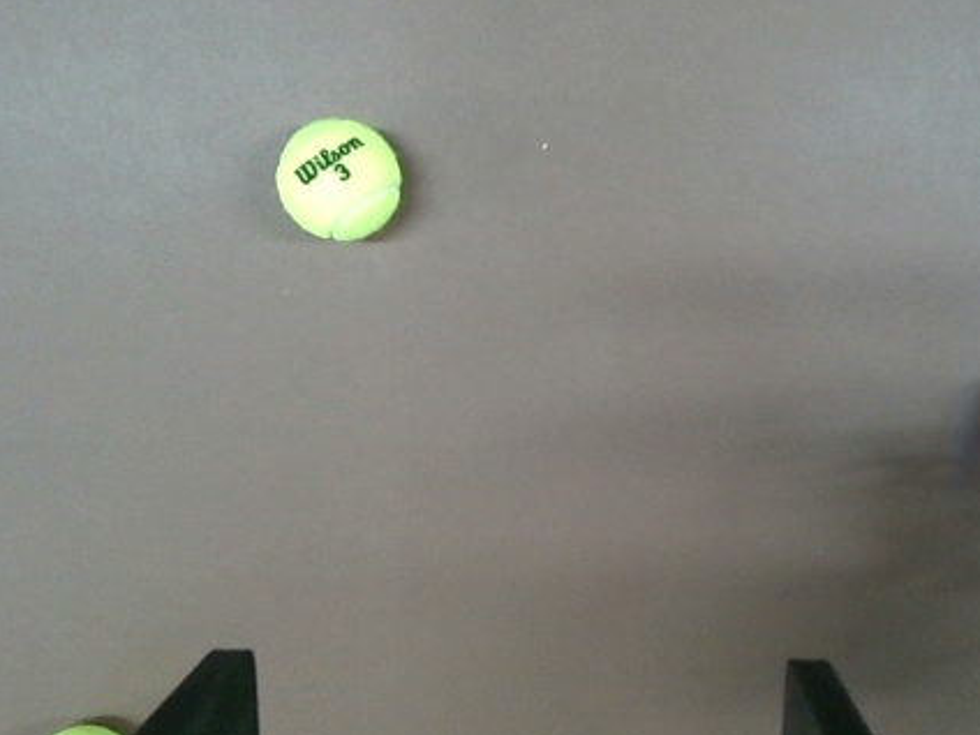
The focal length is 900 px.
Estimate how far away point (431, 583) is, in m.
0.606
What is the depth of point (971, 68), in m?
0.574
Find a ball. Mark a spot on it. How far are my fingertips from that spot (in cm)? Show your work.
Where the fingertips would meet: at (521, 709), depth ≈ 16.4 cm
Ball: at (336, 165), depth ≈ 48.6 cm
Forward = object depth − fingertip depth = 48.6 − 16.4 = 32.2 cm
Right of the fingertips ≈ -12.1 cm
Down from the fingertips ≈ -17.4 cm
Distance = √(forward² + right² + down²) = √(32.2² + (-12.1)² + (-17.4)²) = 38.5 cm
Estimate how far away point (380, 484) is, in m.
0.588
